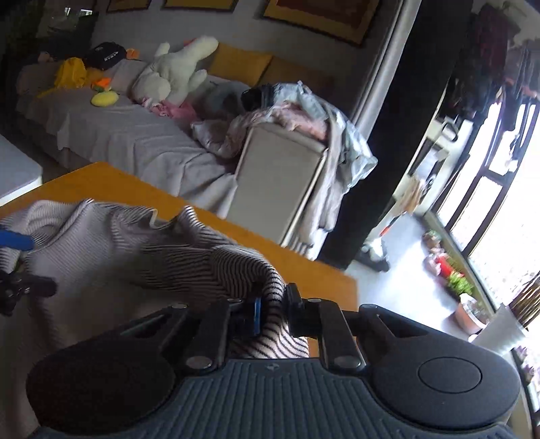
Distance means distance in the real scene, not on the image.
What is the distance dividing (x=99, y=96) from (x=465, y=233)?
360.7 centimetres

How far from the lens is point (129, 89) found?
4.501 feet

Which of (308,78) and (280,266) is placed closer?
(280,266)

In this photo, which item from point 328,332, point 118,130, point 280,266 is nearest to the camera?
point 328,332

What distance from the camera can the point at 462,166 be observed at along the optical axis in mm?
2843

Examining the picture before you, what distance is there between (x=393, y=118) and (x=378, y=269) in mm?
995

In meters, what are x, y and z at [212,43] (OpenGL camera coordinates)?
(-0.373, 1.153, -1.218)

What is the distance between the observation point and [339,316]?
0.260ft

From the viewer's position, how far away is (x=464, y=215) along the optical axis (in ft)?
8.090

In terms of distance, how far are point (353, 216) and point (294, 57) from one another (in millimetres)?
1023

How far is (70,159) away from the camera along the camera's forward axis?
3.354 feet

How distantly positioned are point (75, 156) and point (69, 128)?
0.563ft

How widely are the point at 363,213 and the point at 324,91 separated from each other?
0.728m

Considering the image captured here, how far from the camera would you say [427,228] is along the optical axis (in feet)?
9.996

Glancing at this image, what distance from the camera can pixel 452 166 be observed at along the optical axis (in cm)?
299.6

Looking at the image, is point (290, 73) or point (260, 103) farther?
point (290, 73)

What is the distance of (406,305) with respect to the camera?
1397 mm

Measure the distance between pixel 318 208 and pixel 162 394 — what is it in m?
0.878

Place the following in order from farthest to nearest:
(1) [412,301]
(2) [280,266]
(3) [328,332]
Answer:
1. (1) [412,301]
2. (2) [280,266]
3. (3) [328,332]

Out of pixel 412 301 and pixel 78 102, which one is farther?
pixel 412 301

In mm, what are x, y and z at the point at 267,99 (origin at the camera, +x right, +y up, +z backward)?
(-16, 392, -694)

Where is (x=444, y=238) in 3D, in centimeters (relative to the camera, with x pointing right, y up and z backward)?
(209.4, -10.6, -256.3)

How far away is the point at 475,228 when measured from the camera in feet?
7.099
